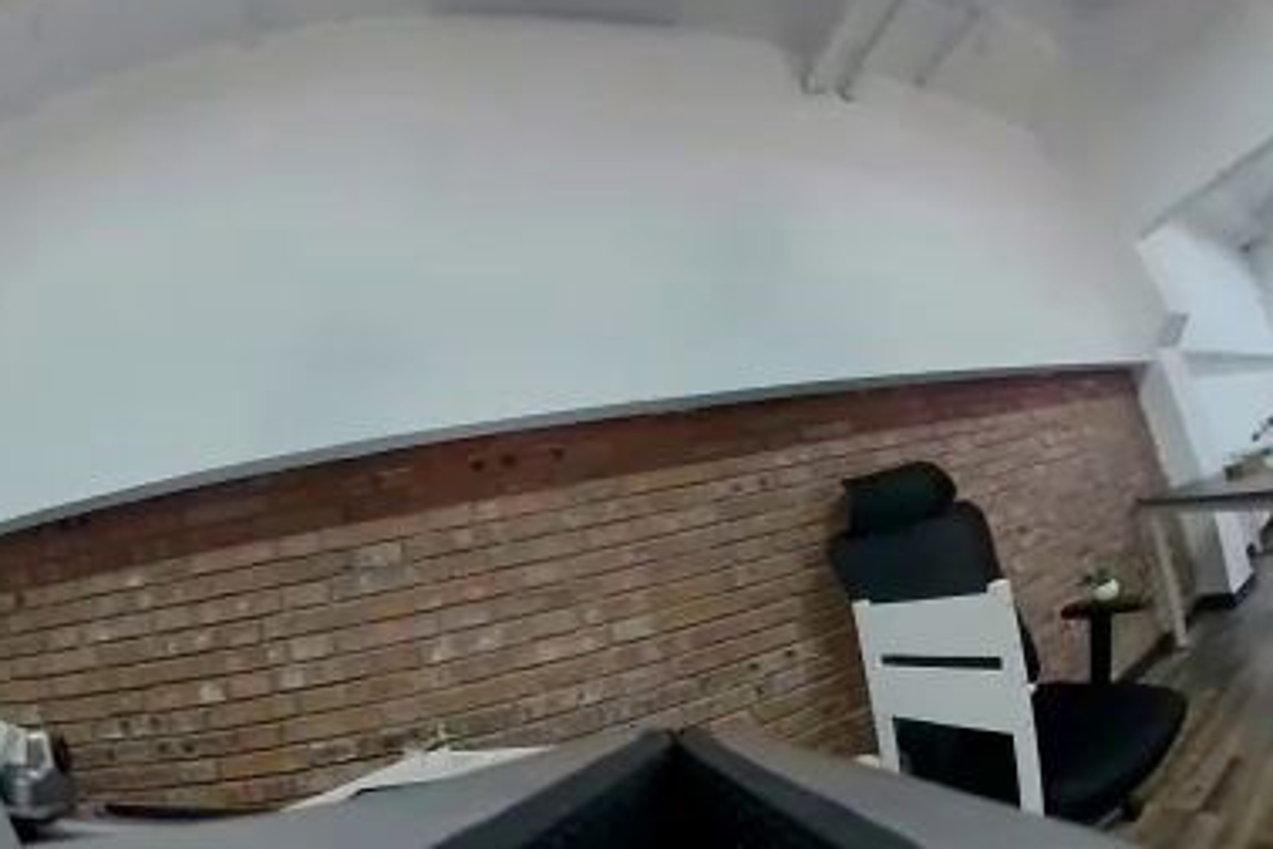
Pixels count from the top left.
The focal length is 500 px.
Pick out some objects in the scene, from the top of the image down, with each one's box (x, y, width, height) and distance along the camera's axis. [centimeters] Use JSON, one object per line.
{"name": "black office chair", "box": [828, 462, 357, 363], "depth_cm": 129.4}
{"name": "white chair", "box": [852, 579, 192, 236], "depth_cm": 83.2}
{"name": "black side table", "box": [1061, 593, 87, 91], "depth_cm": 98.9}
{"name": "white table", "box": [283, 748, 256, 64], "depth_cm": 76.9}

